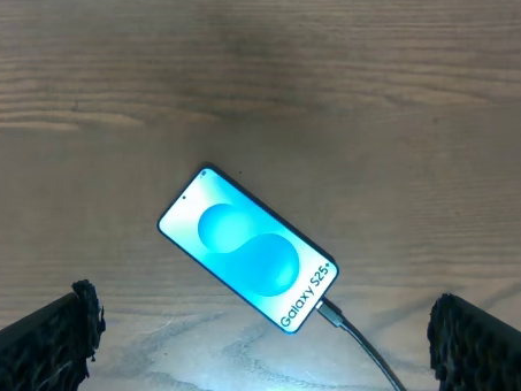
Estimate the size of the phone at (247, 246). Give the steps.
Actual size ≈ 15.6 cm
Edges: (180, 193), (317, 302)
Size in pixels = √((317 − 180)² + (302 − 193)²) = 175 px
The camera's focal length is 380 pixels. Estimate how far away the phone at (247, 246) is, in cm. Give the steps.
Depth = focal length × actual size / size in pixels = 380 × 15.6 / 175 = 33.9 cm
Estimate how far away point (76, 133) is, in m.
0.354
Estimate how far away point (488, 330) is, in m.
0.077
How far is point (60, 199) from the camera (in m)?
0.342
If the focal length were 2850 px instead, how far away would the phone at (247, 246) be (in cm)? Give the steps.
Depth = focal length × actual size / size in pixels = 2850 × 15.6 / 175 = 254.1 cm
